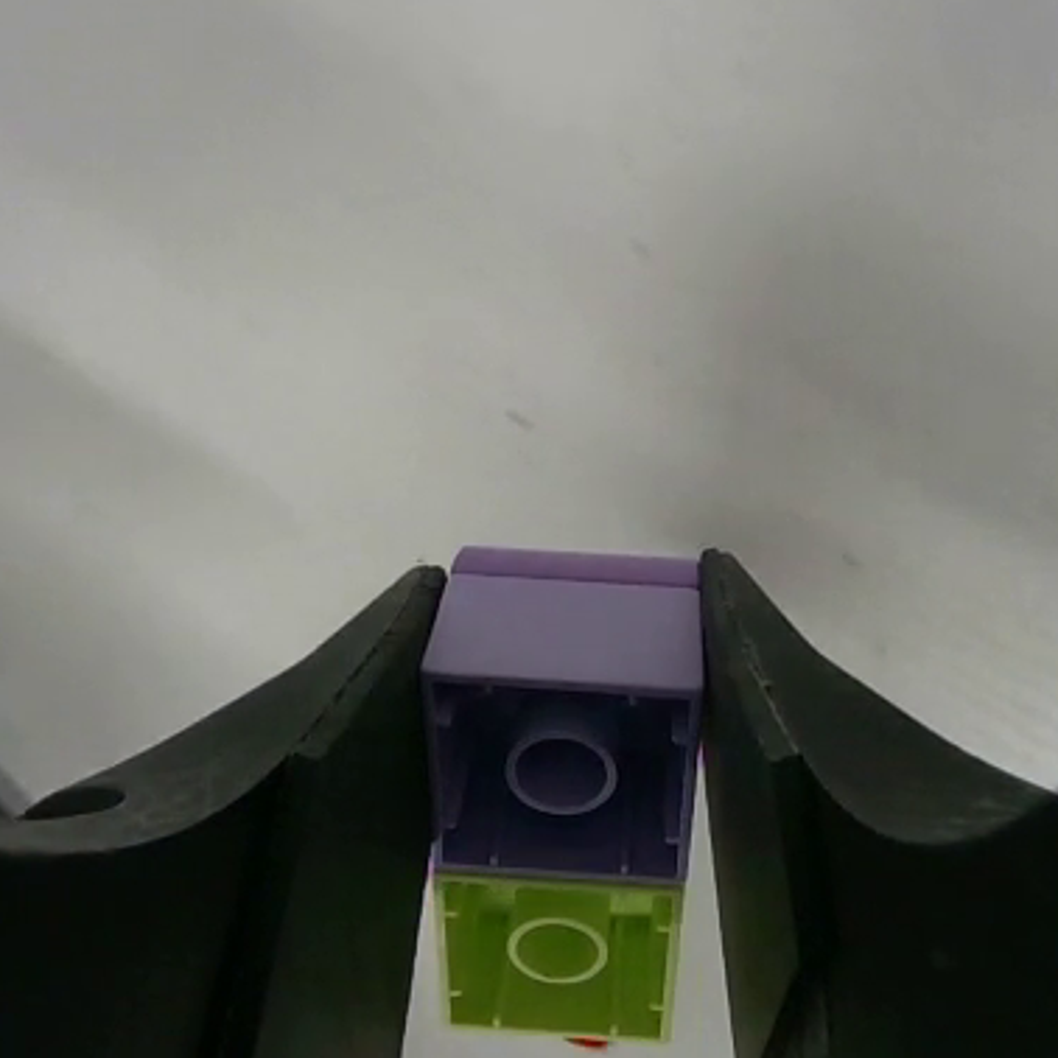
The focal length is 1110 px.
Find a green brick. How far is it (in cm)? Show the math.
Pixel: (541, 955)
Edges: (444, 950), (673, 965)
Span in pixels = sqrt((673 - 444)**2 + (965 - 950)**2) = 229 px
Actual span ~ 3.1 cm
Distance = focal length * actual span / span in pixels = 1110 * 3.1 / 229 = 15.0 cm
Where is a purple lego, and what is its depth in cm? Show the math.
Pixel: (561, 681)
Edges: (550, 873), (570, 555)
Span in pixels = sqrt((570 - 550)**2 + (873 - 555)**2) = 319 px
Actual span ~ 3.9 cm
Distance = focal length * actual span / span in pixels = 1110 * 3.9 / 319 = 13.6 cm
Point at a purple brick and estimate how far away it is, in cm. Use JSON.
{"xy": [603, 569], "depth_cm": 14.2}
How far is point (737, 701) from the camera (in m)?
0.096
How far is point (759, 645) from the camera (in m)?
0.107
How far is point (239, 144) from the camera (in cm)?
27.5
